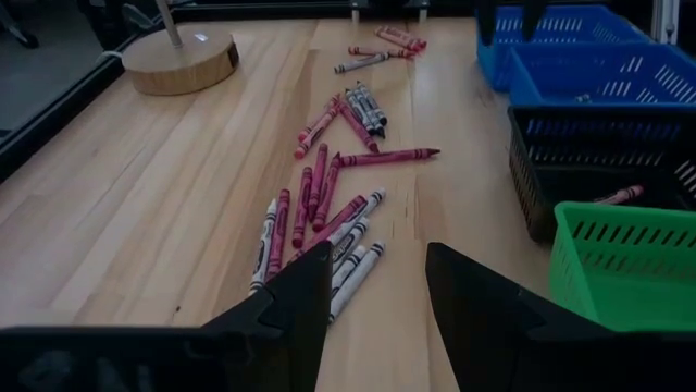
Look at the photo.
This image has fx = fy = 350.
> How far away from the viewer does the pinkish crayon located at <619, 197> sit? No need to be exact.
about 11 inches
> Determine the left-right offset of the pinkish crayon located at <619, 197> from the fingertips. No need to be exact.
right by 8 inches
